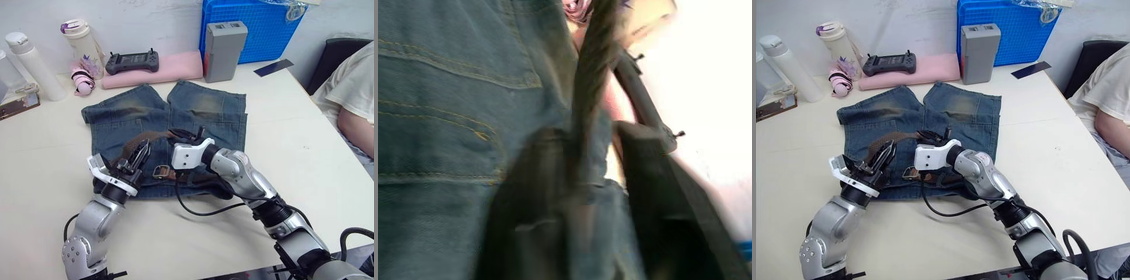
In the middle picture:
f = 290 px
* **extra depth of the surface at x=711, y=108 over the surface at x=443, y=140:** 0.351 m.
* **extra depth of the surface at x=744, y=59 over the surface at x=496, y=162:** 0.307 m.
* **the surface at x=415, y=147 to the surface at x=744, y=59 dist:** 0.531 m.
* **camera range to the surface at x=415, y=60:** 0.158 m.
